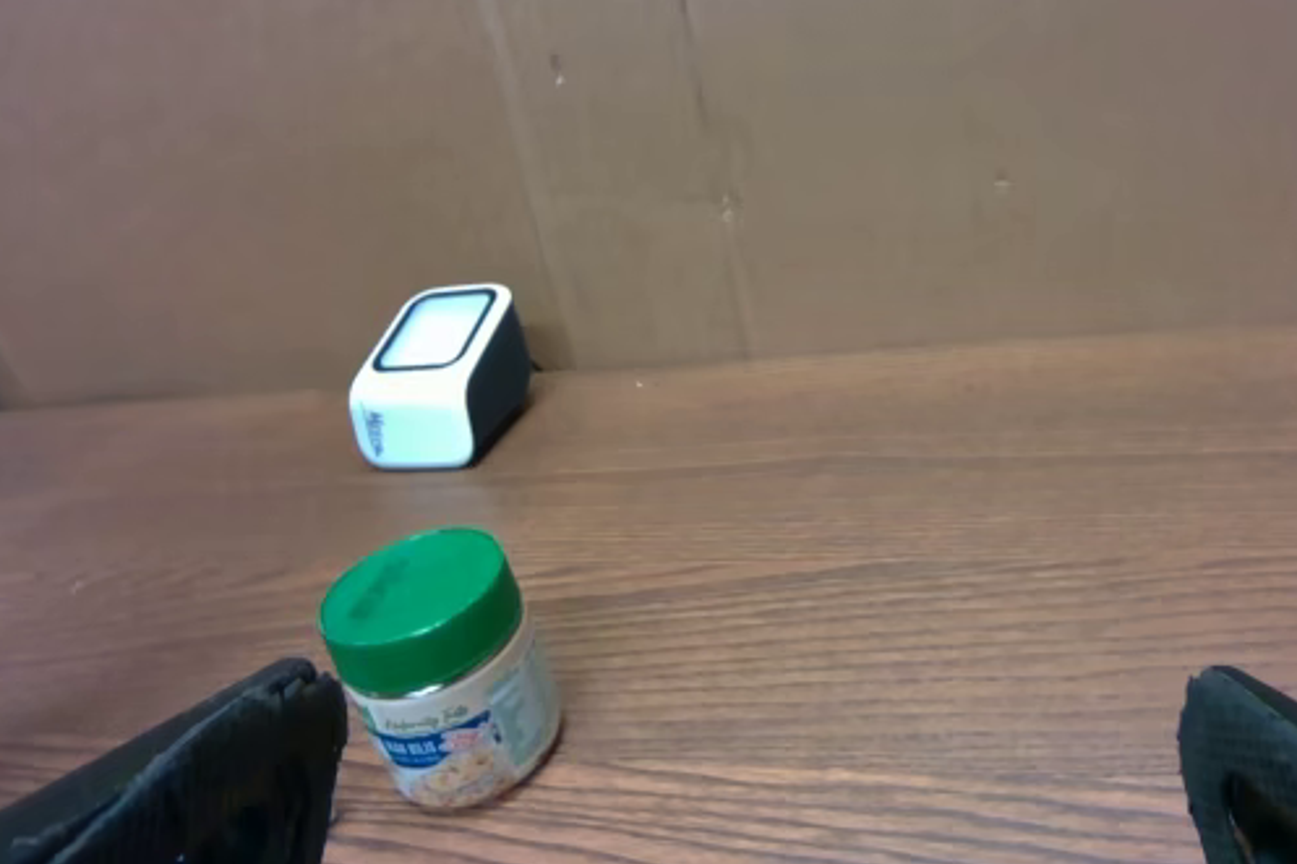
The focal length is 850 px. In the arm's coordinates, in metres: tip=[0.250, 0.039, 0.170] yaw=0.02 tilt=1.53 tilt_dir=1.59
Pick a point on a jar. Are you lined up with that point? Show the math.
Jar: at (429, 632)
Going straight down, the gripper lands: below the image
Gap right in the image ≈ -0.132 m
Gap up in the image ≈ 0.145 m
Image right, in the arm's axes = (cos(yaw), sin(yaw)) = (cos(0.02), sin(0.02)) = (1.000, 0.020)
Image up, in the arm's axes = (-sin(yaw), cos(yaw)) = (-0.020, 1.000)
Move = gap right × image right + gap up × image up = -0.132 × (1.000, 0.020) + 0.145 × (-0.020, 1.000) = (-0.135, 0.142) m
Goal = tip + move = (0.250, 0.039) + (-0.135, 0.142) = (0.115, 0.181) m
Distance to move = √((-0.135)² + 0.142²) = 0.196 m
Lined up (within 0.02 m)? 0.196 ≥ 0.02, so no
